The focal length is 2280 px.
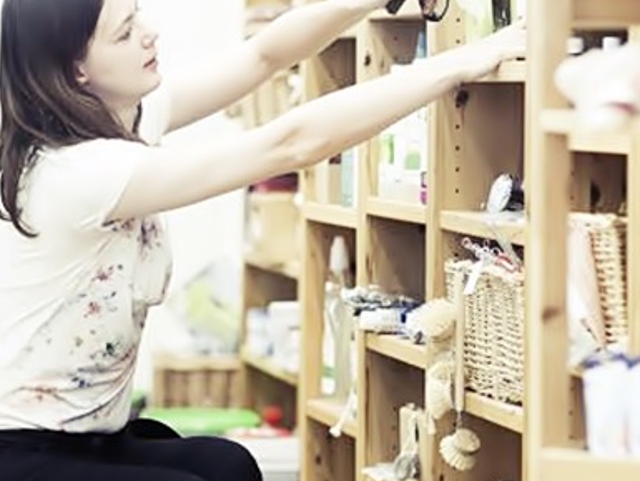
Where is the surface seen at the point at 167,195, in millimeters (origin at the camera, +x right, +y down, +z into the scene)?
(-219, -64, 3261)

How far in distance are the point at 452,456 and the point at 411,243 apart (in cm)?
60

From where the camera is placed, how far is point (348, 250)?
15.1ft

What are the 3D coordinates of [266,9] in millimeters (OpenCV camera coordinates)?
(-119, -515, 5084)

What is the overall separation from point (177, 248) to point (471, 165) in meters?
2.73

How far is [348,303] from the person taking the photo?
4.14 meters

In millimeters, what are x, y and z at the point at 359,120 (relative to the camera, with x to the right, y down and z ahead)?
(55, -167, 3181)

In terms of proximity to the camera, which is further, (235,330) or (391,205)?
(235,330)

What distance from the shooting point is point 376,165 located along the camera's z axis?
13.6ft

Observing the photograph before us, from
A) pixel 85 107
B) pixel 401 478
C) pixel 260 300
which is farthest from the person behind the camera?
pixel 260 300

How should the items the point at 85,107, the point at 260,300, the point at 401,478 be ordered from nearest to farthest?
the point at 85,107
the point at 401,478
the point at 260,300

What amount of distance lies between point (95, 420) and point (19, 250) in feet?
0.92

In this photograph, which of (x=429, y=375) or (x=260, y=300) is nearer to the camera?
(x=429, y=375)

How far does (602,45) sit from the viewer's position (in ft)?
11.3

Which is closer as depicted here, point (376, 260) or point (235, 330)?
point (376, 260)

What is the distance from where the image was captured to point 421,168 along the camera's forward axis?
391 centimetres

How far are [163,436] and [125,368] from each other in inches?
6.8

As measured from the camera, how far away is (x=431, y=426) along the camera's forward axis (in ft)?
12.4

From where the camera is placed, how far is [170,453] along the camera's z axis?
11.1 ft

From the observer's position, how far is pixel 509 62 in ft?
11.3

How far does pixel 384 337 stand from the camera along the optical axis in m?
4.01

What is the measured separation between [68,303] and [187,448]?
0.28 meters

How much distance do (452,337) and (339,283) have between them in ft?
2.85
